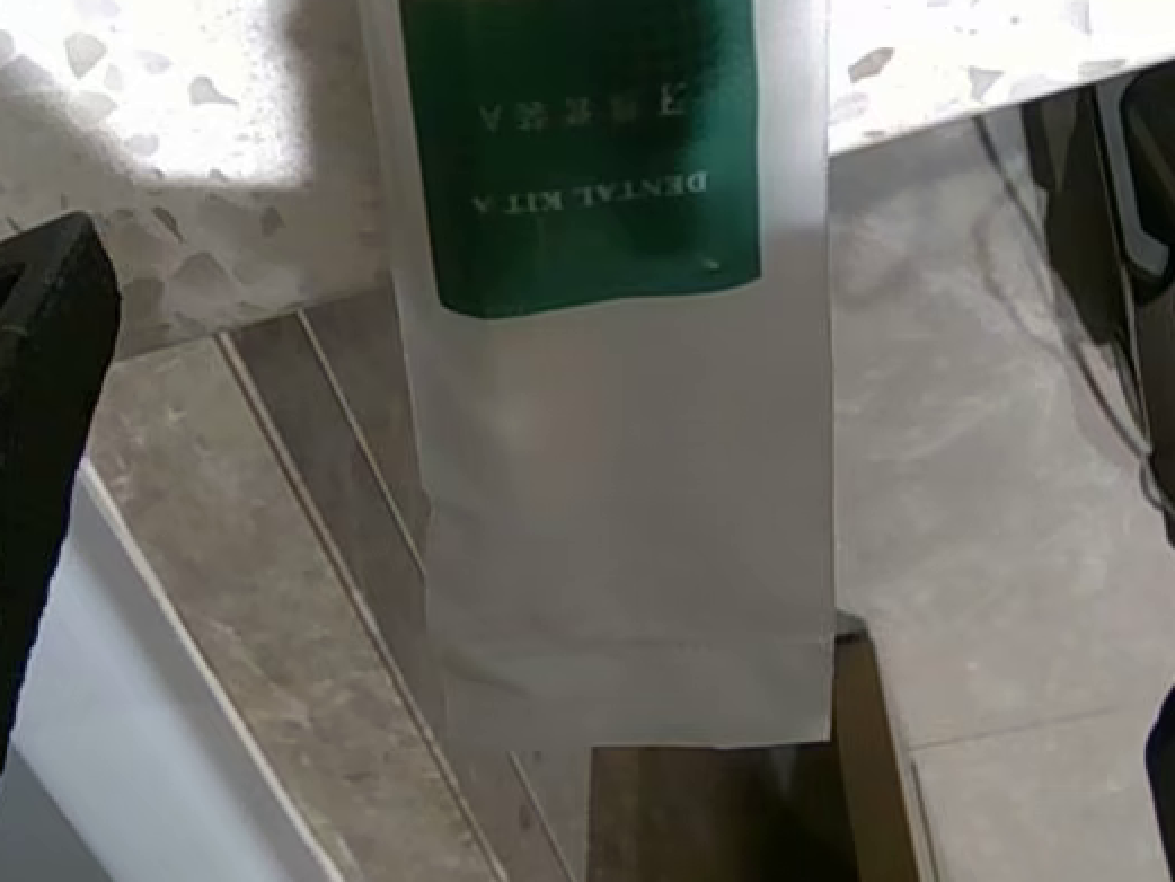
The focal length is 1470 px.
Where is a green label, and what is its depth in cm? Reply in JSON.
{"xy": [585, 84], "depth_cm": 11.5}
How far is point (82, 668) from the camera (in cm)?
48.3
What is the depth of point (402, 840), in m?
0.564
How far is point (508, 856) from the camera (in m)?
0.590
